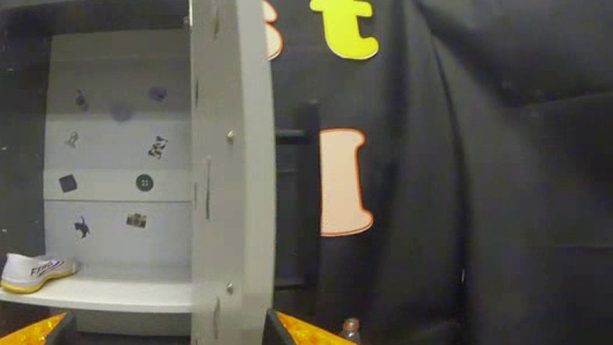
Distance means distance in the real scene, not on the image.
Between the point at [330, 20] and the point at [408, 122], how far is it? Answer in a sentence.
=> The Euclidean distance from the point at [408, 122] to the point at [330, 20] measures 10.3 inches.
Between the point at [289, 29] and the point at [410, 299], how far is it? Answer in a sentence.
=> The Euclidean distance from the point at [410, 299] to the point at [289, 29] measures 23.9 inches.
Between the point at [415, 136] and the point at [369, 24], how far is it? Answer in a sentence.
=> The Euclidean distance from the point at [369, 24] to the point at [415, 136] measures 10.3 inches.
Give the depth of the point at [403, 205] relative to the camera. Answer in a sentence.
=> Looking through the camera, the point at [403, 205] is about 26.9 inches away.
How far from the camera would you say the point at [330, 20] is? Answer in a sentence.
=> From the lens, the point at [330, 20] is about 26.8 inches away.
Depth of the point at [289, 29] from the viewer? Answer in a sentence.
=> The point at [289, 29] is at a depth of 25.5 inches.
